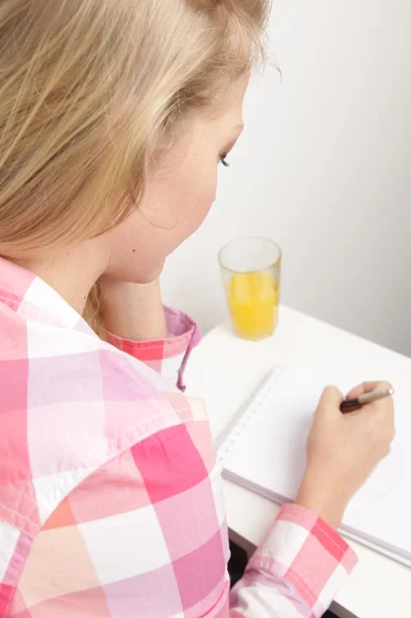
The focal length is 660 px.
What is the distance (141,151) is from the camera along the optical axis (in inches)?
17.4

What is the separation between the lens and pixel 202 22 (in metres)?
0.46

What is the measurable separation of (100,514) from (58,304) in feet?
0.54

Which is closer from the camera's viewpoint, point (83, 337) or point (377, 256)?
point (83, 337)

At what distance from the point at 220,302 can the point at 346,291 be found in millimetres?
392

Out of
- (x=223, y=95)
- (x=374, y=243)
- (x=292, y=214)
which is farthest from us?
(x=374, y=243)

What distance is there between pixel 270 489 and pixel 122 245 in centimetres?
32

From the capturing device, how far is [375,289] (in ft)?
4.96

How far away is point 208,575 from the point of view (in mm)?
484

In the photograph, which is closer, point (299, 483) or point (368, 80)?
point (299, 483)

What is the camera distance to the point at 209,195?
567 mm

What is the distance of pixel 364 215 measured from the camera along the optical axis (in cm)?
138

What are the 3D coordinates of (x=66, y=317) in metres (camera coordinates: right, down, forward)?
(-0.11, 0.01, 0.51)

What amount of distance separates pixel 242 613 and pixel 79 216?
38cm

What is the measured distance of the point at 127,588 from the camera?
0.44 metres

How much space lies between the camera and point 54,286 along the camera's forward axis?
0.54 meters

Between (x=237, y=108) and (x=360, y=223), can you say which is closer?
(x=237, y=108)

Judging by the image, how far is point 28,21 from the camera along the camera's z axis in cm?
40

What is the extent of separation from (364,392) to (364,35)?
693mm

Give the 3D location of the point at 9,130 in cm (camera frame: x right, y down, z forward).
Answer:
(-13, -11, 42)

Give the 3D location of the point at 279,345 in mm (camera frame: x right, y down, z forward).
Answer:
(105, 52, 940)

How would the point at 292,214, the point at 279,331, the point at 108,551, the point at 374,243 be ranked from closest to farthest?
the point at 108,551 → the point at 279,331 → the point at 292,214 → the point at 374,243

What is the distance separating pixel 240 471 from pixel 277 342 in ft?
0.85
